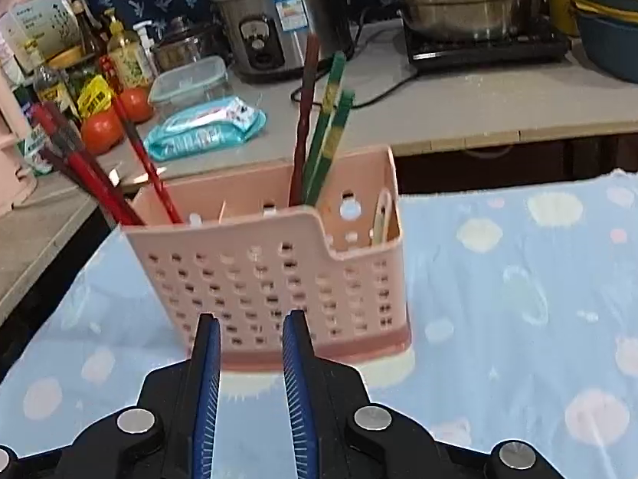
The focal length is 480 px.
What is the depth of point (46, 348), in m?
0.45
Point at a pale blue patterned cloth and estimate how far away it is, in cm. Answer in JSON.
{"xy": [580, 324], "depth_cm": 29.4}
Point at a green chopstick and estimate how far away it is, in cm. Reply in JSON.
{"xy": [345, 96], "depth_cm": 23.6}
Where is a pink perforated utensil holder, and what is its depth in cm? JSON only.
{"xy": [247, 262], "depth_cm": 30.5}
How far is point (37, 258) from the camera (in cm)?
53.9
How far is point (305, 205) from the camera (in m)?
0.28
